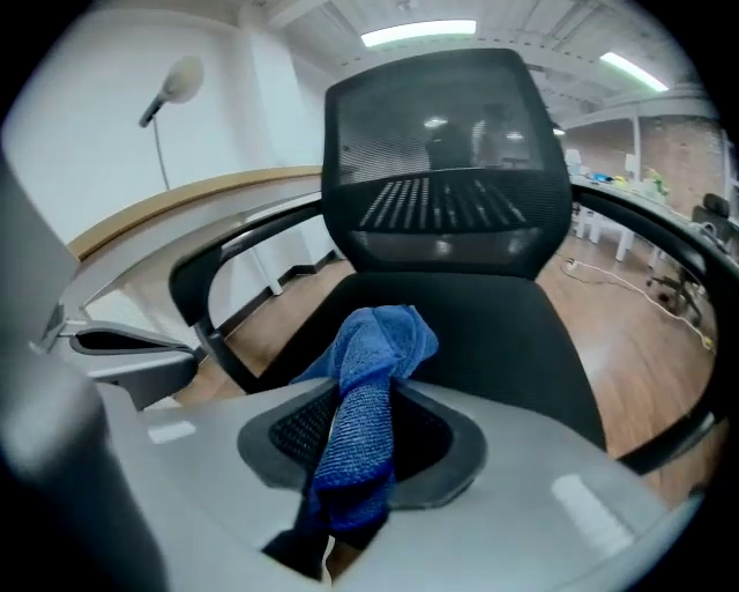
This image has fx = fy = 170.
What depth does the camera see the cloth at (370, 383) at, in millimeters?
about 85 mm
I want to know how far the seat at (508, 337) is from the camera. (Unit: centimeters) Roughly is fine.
about 22 cm
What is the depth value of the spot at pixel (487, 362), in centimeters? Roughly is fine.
about 20 cm
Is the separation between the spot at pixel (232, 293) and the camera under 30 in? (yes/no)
no
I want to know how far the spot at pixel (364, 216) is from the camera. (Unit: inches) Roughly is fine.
about 14 in
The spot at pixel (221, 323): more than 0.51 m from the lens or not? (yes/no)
yes
